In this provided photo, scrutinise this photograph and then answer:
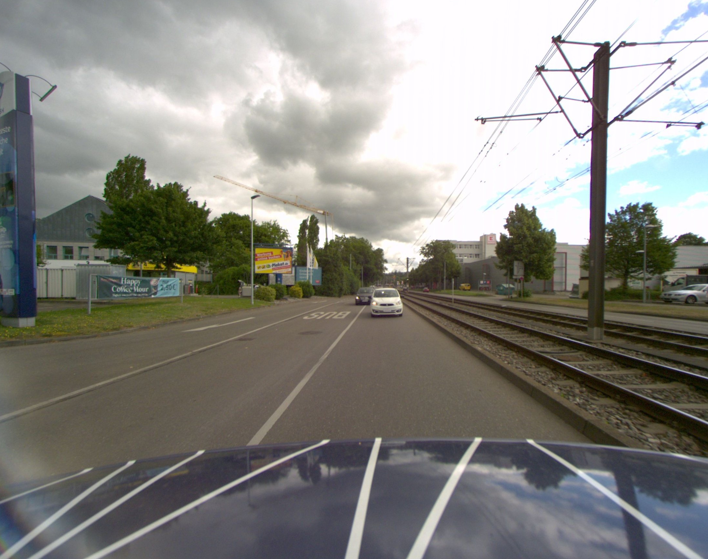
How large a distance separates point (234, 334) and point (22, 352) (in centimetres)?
510

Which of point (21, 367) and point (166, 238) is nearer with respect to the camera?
point (21, 367)

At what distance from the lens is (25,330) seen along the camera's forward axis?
952 centimetres

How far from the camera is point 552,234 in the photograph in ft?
108

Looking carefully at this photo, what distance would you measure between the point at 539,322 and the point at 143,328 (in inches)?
605

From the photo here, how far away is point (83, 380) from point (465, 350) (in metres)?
7.79

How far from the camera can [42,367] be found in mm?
6807

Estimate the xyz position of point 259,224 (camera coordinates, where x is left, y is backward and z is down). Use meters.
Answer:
(20.21, -67.17, -11.96)

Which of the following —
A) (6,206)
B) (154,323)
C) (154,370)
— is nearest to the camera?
(154,370)

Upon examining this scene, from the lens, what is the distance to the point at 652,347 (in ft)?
20.9

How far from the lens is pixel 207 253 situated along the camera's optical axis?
2294 cm

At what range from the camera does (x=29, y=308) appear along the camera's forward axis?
31.4 feet

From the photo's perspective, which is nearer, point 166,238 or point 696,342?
point 696,342

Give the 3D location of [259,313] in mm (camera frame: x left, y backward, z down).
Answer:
(5757, -18808, 2154)

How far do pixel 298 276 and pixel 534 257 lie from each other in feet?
103

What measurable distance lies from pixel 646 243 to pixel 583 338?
21.2 metres

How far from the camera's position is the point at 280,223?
70590mm

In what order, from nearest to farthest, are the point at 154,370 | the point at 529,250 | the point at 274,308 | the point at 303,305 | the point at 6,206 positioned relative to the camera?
the point at 154,370 → the point at 6,206 → the point at 274,308 → the point at 303,305 → the point at 529,250

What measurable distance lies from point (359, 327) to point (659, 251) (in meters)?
28.4

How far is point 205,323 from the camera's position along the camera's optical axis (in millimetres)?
14312

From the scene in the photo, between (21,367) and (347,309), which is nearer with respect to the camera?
(21,367)

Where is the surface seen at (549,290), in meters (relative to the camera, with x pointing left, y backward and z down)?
(-37.99, -54.04, 2.12)

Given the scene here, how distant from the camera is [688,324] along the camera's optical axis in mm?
12230
